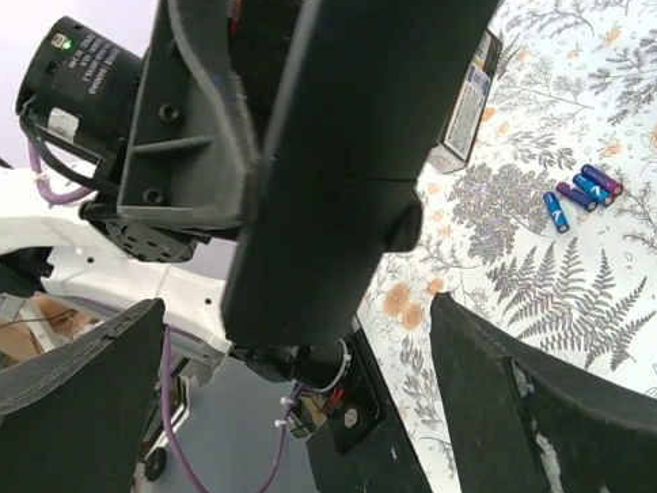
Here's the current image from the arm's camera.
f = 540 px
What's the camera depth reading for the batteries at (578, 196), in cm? about 45.6 cm
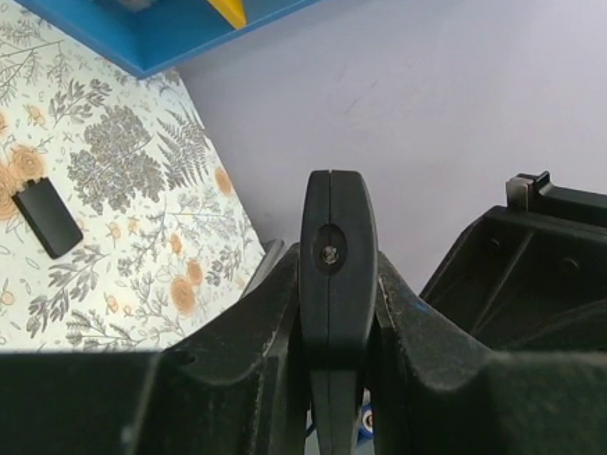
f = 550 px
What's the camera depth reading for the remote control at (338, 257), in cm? about 9.2 cm
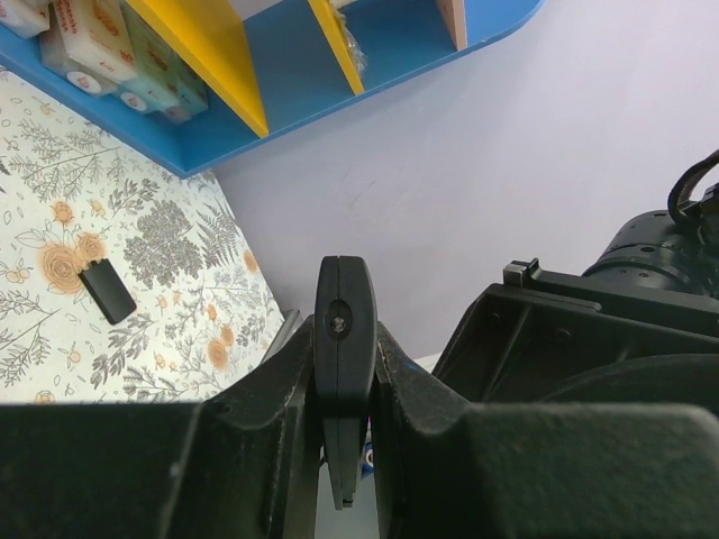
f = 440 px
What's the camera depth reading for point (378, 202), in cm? about 75.3 cm
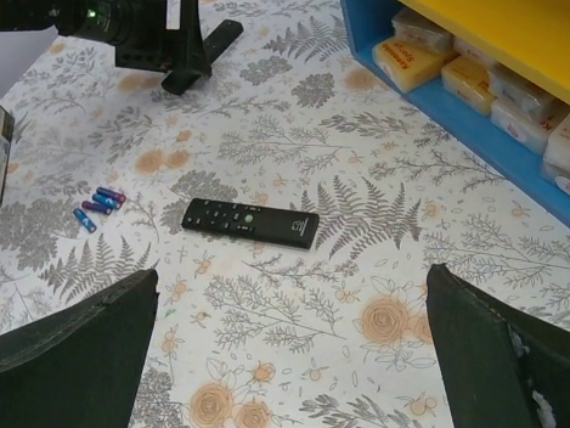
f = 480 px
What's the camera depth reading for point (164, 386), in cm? about 44.5 cm
